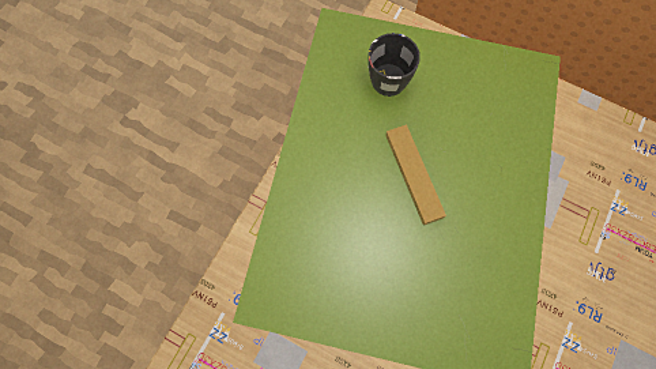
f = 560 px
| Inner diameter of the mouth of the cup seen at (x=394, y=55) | 56 mm |
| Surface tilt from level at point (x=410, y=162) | 1 deg |
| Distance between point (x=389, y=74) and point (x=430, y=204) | 176 mm |
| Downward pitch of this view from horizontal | 74 deg |
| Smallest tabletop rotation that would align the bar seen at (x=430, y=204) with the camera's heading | 19 deg |
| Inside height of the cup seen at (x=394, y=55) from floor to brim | 60 mm |
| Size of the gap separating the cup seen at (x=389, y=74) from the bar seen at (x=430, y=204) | 43 mm |
